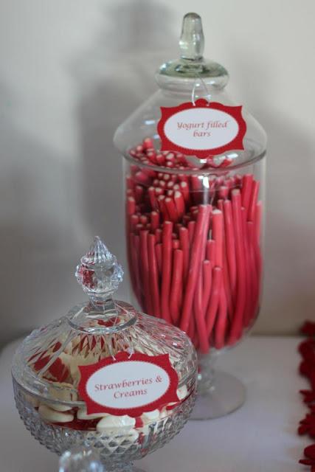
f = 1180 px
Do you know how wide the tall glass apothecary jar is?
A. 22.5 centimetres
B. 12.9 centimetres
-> B.
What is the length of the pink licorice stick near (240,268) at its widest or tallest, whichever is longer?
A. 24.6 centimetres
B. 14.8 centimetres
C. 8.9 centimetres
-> B.
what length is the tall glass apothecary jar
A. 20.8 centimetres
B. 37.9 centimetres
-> B.
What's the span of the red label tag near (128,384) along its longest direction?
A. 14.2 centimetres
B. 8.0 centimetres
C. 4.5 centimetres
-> B.
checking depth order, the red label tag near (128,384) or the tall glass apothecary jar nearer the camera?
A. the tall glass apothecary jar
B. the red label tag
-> B.
